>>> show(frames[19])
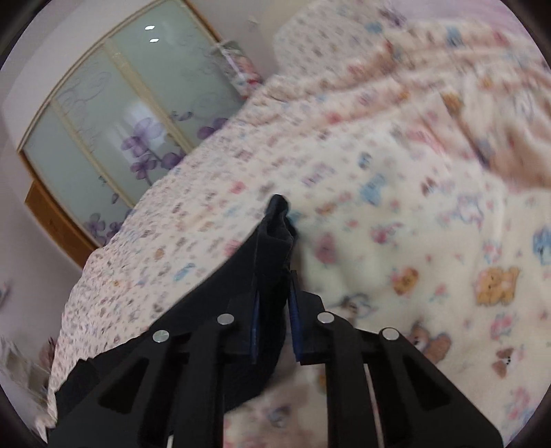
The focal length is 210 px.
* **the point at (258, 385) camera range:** 129 millimeters
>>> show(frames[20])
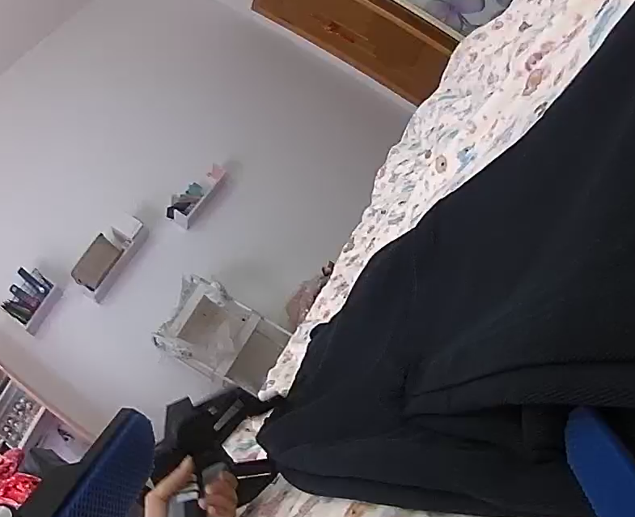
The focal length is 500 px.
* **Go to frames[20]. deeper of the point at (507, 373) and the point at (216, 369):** The point at (216, 369)
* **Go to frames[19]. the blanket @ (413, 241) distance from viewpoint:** 140 millimeters
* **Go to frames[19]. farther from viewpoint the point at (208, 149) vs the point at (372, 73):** The point at (208, 149)
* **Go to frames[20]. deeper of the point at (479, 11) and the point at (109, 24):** The point at (109, 24)
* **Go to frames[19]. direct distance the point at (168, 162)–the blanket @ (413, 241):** 2211 millimeters
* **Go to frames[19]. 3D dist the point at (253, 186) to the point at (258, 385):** 294 millimeters
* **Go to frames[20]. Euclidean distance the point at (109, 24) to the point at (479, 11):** 2686 millimeters
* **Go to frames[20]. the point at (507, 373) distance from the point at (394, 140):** 3501 millimeters
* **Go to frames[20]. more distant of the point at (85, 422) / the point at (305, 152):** The point at (305, 152)
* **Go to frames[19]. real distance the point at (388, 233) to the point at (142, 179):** 2291 millimeters
